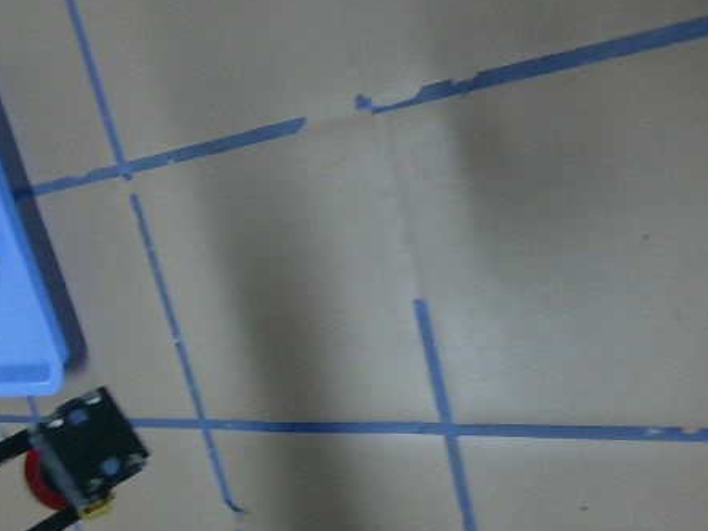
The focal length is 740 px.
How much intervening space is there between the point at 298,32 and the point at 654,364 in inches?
12.44

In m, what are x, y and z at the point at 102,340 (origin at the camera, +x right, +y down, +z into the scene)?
(-0.239, 0.071, 0.696)

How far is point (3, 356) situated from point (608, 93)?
2.147 ft

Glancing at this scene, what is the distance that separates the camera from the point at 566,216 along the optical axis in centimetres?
46.3

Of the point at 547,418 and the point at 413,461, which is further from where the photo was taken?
the point at 413,461

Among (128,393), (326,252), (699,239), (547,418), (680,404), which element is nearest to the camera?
(699,239)

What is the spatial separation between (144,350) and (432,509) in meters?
0.295

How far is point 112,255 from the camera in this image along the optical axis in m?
0.655

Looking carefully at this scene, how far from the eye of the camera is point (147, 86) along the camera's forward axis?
0.581 metres

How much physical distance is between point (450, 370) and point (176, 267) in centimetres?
25.0

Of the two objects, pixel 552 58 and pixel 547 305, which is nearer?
pixel 552 58

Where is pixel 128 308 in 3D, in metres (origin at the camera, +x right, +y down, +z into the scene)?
(-0.206, 0.039, 0.668)

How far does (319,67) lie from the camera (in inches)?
20.06

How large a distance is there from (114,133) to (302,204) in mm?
184

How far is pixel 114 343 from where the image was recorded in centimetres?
69.0

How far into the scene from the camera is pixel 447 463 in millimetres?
558

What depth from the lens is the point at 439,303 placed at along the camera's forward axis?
521 millimetres

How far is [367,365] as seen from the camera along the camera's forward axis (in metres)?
0.565

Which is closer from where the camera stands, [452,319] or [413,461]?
[452,319]

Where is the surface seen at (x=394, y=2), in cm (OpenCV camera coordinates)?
(2.5, -16.4, 47.3)

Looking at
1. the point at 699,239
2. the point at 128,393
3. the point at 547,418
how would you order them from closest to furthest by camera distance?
the point at 699,239, the point at 547,418, the point at 128,393

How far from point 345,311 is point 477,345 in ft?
0.340

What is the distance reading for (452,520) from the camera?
572mm
